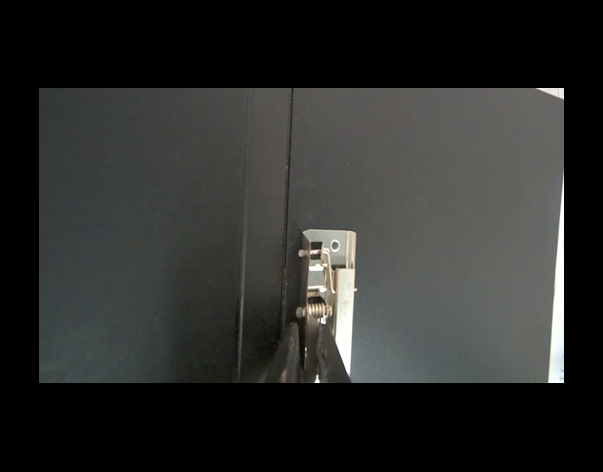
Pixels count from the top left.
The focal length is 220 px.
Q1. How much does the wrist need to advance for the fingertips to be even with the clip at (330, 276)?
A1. 0.4 inches

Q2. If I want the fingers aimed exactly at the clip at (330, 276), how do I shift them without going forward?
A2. 0.4 inches right, 0.9 inches up

